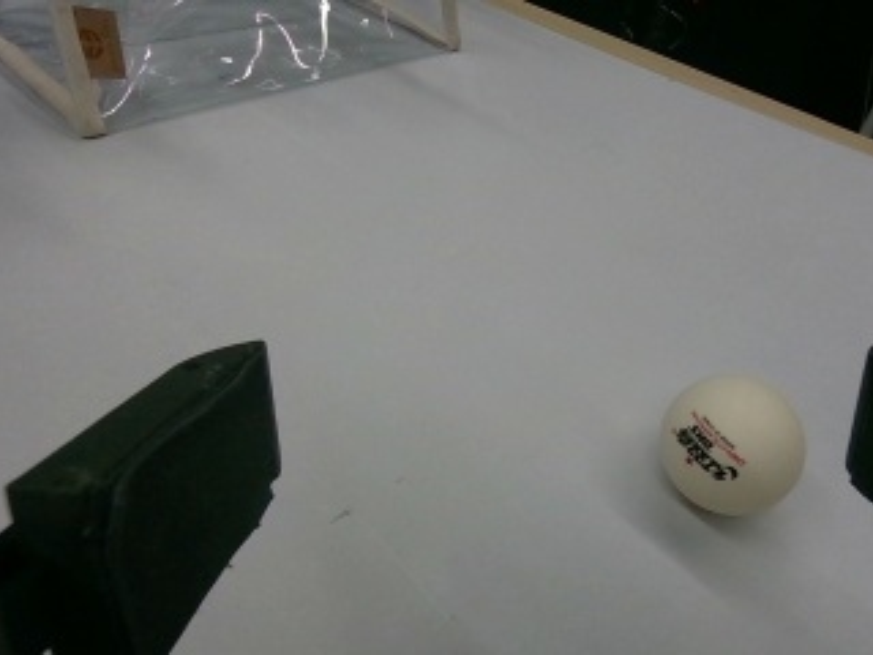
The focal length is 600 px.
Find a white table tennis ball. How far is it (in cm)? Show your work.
Pixel: (732, 429)
Endpoints: (661, 446), (803, 446)
Apparent span = 803 - 661 = 142 px
Physical span ≈ 3.7 cm
Distance = focal length · physical span / apparent span = 600 · 3.7 / 142 = 15.6 cm
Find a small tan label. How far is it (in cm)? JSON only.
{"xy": [96, 36], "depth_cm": 28.6}
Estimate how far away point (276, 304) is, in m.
0.223
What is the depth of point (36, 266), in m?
0.224
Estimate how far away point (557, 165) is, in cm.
32.3
